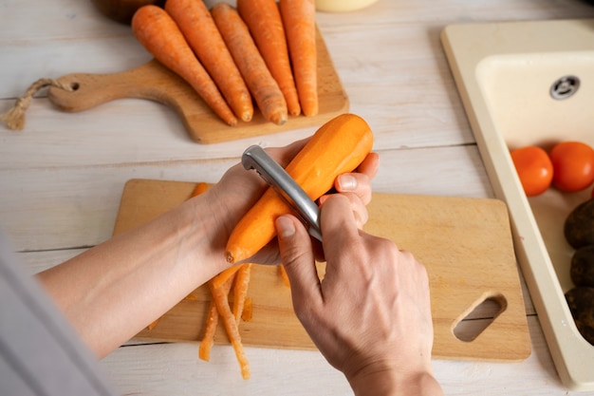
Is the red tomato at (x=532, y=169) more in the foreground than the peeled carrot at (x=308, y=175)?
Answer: No
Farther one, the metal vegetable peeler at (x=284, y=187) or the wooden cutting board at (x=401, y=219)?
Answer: The wooden cutting board is more distant.
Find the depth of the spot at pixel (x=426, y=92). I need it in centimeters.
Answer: 107.1 centimeters.
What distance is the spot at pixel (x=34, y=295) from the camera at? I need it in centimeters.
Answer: Close to 43.7 centimeters.
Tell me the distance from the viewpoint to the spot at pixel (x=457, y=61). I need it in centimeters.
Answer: Estimated at 108.0 centimeters.
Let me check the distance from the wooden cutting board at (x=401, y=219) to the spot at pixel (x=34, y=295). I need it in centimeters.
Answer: Looks like 54.3 centimeters.
